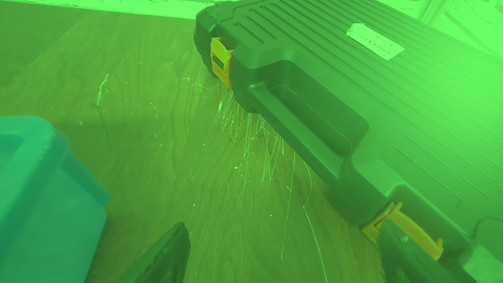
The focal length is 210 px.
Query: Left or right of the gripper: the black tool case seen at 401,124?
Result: right
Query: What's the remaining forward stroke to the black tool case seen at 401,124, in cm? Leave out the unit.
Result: 8.4
